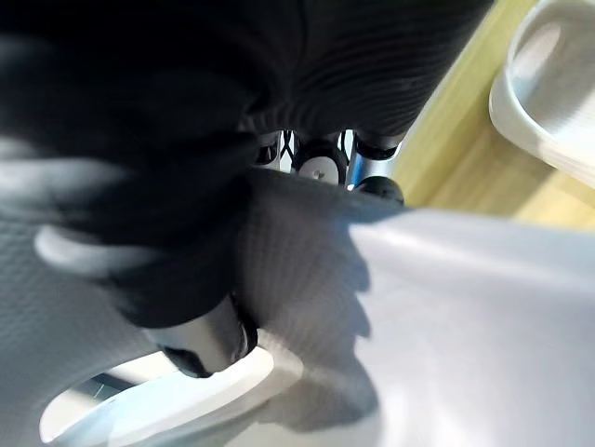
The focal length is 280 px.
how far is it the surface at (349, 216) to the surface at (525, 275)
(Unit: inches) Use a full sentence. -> The direct distance between the surface at (349, 216) and the surface at (525, 275) works out to 1.5 inches.
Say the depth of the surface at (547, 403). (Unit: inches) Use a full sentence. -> The estimated depth of the surface at (547, 403) from the camera is 2.5 inches.
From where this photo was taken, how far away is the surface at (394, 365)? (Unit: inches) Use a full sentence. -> The surface at (394, 365) has a depth from the camera of 3.2 inches.
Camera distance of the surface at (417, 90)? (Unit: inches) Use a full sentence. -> The surface at (417, 90) has a depth from the camera of 2.7 inches.
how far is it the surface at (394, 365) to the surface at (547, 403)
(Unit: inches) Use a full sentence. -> The distance separating the surface at (394, 365) and the surface at (547, 403) is roughly 1.4 inches.
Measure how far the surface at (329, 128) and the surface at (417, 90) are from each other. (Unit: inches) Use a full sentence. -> As the crow flies, the surface at (329, 128) to the surface at (417, 90) is 0.9 inches.
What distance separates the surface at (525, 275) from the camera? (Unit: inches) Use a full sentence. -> The surface at (525, 275) is at a depth of 2.3 inches.
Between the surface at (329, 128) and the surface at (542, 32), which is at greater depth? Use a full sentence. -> As for the surface at (329, 128) and the surface at (542, 32), the farther away is the surface at (542, 32).
